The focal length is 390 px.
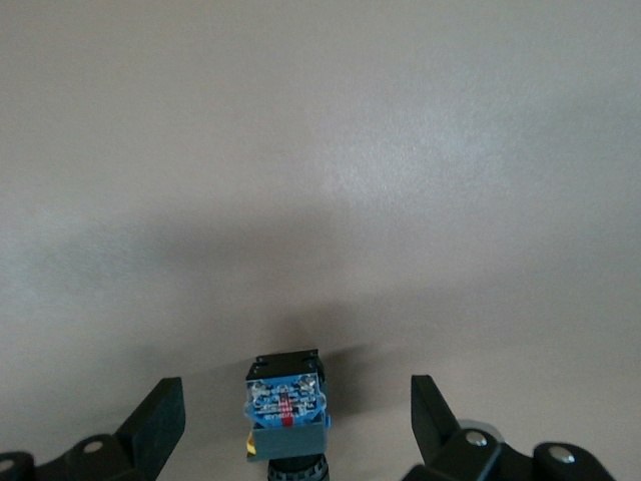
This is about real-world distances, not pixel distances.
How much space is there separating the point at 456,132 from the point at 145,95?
0.493 feet

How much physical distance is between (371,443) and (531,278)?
119 mm

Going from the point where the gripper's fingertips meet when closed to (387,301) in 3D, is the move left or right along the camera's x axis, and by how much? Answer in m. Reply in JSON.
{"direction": "right", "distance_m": 0.043}

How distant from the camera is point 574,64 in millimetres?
184

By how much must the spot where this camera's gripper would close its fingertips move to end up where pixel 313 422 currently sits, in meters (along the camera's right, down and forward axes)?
(0.007, 0.019, 0.005)

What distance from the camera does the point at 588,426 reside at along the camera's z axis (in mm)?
204

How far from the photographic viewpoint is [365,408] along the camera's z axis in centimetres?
20.1

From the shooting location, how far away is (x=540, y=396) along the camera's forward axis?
0.202 meters

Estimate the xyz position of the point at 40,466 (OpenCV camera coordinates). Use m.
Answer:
(-0.076, 0.060, 0.103)

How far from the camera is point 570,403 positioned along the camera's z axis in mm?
202

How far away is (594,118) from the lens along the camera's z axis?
0.187 metres

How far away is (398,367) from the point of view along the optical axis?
0.653ft

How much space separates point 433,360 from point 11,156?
0.232m

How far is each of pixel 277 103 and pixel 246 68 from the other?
22 millimetres

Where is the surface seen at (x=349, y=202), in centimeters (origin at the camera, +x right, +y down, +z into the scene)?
(1.3, -1.9, 19.0)

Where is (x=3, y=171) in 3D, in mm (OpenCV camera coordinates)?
(-156, -34, 187)

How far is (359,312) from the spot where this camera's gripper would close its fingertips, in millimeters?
50

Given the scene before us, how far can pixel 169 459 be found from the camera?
0.203m

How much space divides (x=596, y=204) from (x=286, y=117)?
0.159m

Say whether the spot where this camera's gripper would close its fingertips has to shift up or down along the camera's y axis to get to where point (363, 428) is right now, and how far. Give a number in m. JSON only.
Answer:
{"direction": "down", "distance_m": 0.038}

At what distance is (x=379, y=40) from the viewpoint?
0.598ft

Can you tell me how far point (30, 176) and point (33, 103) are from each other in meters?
0.035
